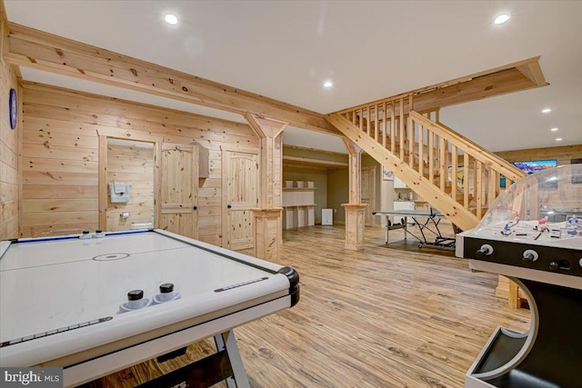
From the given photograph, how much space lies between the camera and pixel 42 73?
10.3 ft

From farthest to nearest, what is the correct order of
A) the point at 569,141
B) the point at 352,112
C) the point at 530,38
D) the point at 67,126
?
1. the point at 569,141
2. the point at 352,112
3. the point at 67,126
4. the point at 530,38

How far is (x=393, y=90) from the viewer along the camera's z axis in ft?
12.1

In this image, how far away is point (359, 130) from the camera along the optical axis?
4551 mm

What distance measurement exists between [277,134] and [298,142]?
2801 mm

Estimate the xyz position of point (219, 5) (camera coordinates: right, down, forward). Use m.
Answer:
(-0.52, -1.38, 2.02)

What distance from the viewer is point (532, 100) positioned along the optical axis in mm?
4094

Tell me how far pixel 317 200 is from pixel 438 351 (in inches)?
338

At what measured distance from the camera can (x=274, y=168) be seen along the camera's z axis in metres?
4.25

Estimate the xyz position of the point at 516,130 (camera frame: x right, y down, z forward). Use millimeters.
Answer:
(4939, -1391, 6008)

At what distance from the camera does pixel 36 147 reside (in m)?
3.44

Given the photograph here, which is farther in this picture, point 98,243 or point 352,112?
point 352,112

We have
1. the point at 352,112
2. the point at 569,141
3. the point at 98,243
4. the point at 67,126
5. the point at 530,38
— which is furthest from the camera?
the point at 569,141

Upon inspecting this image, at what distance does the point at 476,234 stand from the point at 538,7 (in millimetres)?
1845

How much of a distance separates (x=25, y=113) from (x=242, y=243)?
360 centimetres

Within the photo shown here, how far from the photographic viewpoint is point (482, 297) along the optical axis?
292 cm

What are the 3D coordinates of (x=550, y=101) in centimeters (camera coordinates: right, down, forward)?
(388, -139, 411)

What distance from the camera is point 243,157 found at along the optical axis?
5379 mm

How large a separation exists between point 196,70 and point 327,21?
160 cm

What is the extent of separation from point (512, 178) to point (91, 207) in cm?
514

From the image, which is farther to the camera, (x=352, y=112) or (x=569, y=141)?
(x=569, y=141)

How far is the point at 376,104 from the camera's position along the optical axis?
4184mm

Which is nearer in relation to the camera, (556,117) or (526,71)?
(526,71)
